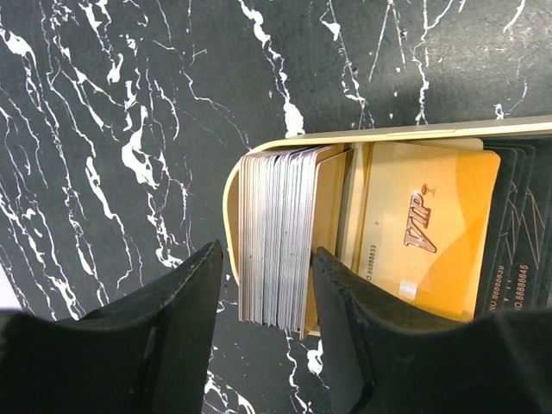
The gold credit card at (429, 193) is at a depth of 6.1 inches.
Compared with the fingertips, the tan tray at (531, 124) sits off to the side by 3.9 inches to the right.
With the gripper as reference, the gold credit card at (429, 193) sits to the right.
